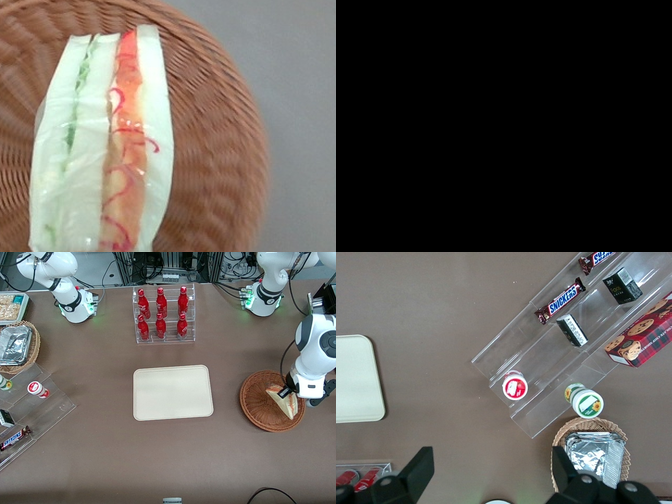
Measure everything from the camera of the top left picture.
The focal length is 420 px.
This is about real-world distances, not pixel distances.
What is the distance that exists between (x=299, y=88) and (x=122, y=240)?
287 mm

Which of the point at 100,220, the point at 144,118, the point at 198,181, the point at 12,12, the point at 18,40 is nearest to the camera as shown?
the point at 100,220

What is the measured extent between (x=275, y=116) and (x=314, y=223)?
102 mm

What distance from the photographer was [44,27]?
1.096ft

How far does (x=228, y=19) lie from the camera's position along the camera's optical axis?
1.215ft

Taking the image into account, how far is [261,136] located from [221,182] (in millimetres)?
58

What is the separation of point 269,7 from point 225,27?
41 mm

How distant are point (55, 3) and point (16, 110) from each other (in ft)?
0.333

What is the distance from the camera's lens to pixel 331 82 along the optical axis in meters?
0.379

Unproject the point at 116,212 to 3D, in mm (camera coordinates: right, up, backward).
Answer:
(-17, -27, -133)

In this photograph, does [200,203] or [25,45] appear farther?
[200,203]

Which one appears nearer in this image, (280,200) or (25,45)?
(25,45)

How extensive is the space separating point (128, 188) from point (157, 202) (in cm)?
1.1

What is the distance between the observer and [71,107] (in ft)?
0.513

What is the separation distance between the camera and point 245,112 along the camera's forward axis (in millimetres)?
318

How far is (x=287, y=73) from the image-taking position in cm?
37.6

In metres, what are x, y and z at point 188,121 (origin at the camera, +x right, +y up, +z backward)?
(0.017, 0.004, -0.361)

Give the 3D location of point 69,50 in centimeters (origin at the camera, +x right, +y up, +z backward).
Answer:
(-4.3, 3.3, -18.3)

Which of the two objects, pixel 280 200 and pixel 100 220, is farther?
pixel 280 200

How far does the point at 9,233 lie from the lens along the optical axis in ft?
1.190

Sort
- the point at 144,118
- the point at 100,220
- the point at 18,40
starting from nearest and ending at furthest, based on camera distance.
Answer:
the point at 100,220 → the point at 144,118 → the point at 18,40

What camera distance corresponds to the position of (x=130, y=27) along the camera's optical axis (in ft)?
1.086

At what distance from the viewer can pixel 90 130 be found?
0.488 feet
